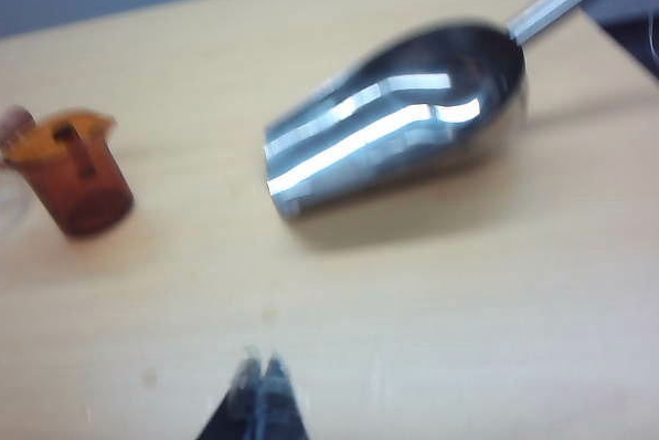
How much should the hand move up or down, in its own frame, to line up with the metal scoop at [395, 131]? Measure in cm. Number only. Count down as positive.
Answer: 5.8
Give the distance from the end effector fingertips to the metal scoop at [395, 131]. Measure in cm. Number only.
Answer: 23.2
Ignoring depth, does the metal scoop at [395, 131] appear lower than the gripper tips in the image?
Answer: no
